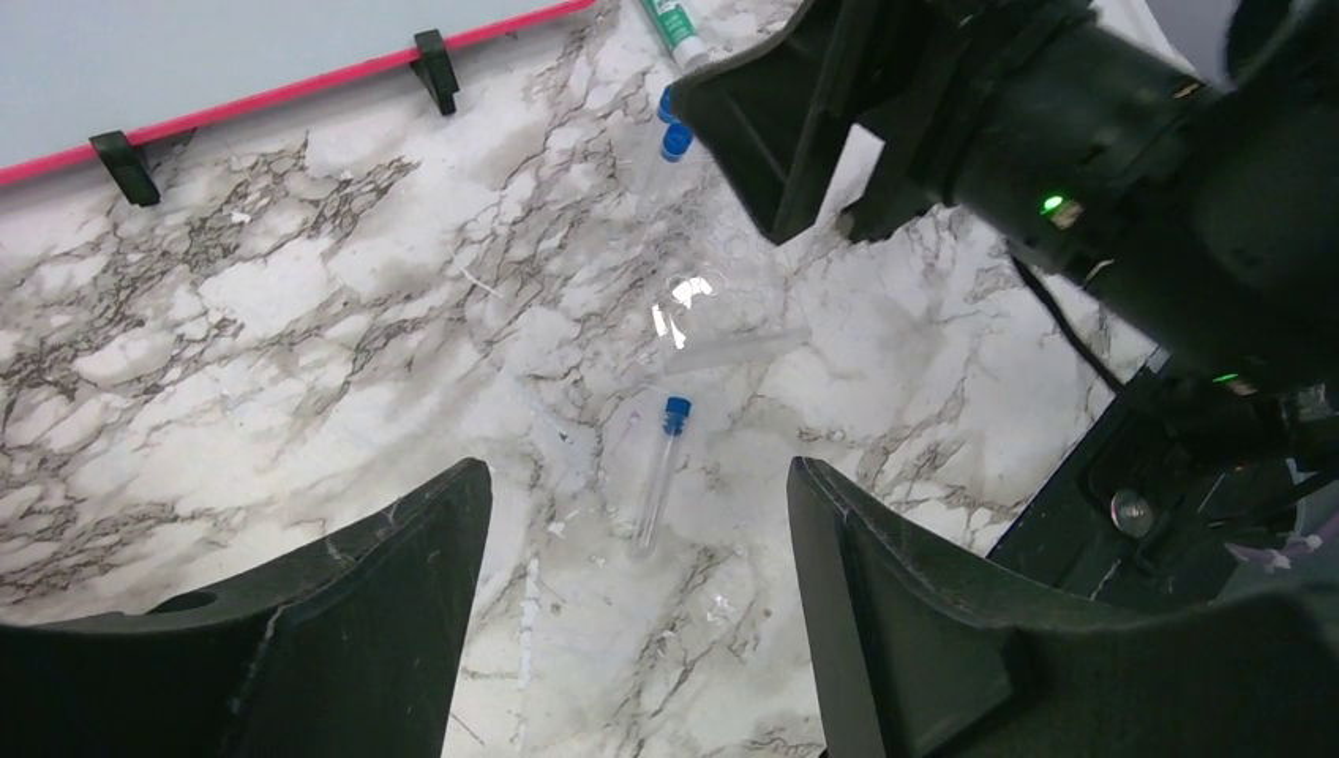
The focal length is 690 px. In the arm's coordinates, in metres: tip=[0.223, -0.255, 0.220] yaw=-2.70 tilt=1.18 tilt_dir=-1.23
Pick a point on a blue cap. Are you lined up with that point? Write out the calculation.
Blue cap: pixel (676, 406)
Spot straight below the gripper: (557, 543)
Error right in the picture ≈ 0.059 m
Error up in the picture ≈ 0.071 m
Picture right, in the arm's axes = (cos(yaw), sin(yaw)) = (cos(-2.70), sin(-2.70)) = (-0.904, -0.427)
Picture up, in the arm's axes = (-sin(yaw), cos(yaw)) = (0.427, -0.904)
Move = error right · picture right + error up · picture up = 0.059 · (-0.904, -0.427) + 0.071 · (0.427, -0.904) = (-0.023, -0.089) m
Target = tip + move = (0.223, -0.255) + (-0.023, -0.089) = (0.200, -0.344) m
Distance to move = √((-0.023)² + (-0.089)²) = 0.092 m
Lined up (within 0.02 m)? 0.092 ≥ 0.02, so no
